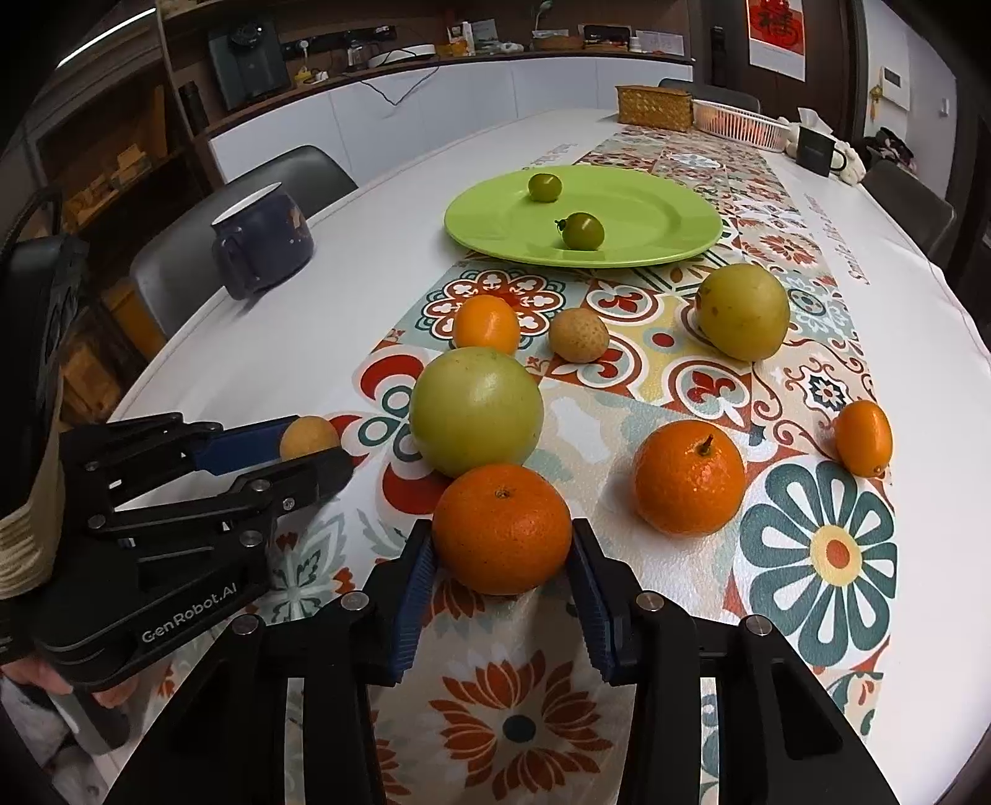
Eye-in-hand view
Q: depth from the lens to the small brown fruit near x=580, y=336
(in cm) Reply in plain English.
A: I'd estimate 16.1cm.
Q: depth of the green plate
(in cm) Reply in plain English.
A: I'd estimate 25.6cm.
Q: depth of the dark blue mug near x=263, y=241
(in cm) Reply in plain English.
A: I'd estimate 25.5cm.
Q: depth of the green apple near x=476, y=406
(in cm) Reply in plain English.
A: I'd estimate 12.1cm.
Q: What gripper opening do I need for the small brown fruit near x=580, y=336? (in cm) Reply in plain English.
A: roughly 2.7cm
